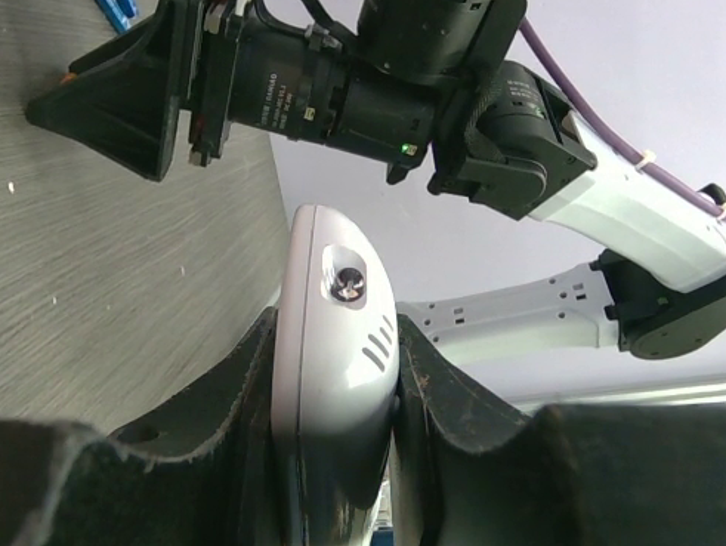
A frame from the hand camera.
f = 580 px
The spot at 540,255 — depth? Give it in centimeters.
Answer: 84.4 cm
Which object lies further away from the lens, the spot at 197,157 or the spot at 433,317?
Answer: the spot at 433,317
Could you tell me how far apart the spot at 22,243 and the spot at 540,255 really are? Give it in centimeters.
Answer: 70.4 cm
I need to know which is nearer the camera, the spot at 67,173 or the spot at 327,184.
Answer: the spot at 67,173
